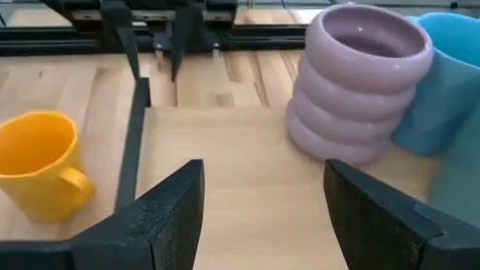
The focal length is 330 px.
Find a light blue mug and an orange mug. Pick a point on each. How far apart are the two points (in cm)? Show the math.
Light blue mug: pixel (475, 46), depth: about 27.2 cm
Orange mug: pixel (30, 151), depth: about 35.7 cm
Difference across the image: about 43.4 cm
Depth difference = 35.7 - 27.2 = 8.5 cm
Total distance = sqrt(difference across the image^2 + depth difference^2) = sqrt(43.4^2 + 8.5^2) = 44.2 cm
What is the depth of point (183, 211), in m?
0.077
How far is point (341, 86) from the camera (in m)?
0.220
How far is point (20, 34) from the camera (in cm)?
60.1
